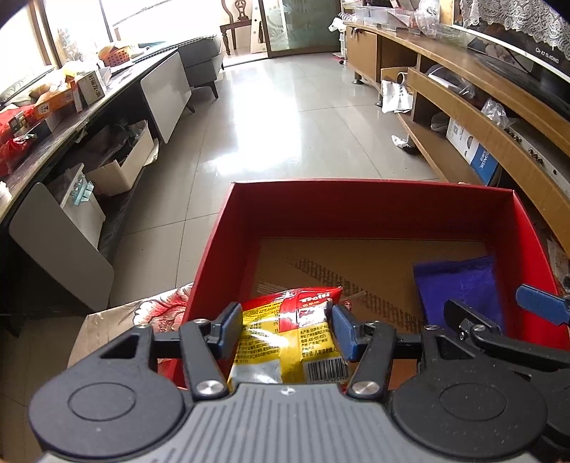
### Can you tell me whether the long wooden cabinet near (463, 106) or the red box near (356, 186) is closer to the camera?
Looks like the red box.

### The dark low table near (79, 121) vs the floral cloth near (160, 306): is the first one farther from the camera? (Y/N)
Y

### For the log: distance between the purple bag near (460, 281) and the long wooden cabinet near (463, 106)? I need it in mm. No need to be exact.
Close to 436 mm.

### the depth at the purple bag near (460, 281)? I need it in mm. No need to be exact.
Depth: 194 mm.

